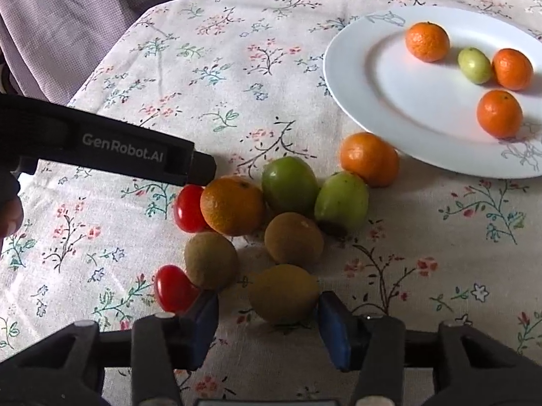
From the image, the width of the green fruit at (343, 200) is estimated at 2.5cm.
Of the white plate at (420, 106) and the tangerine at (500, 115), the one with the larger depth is the white plate.
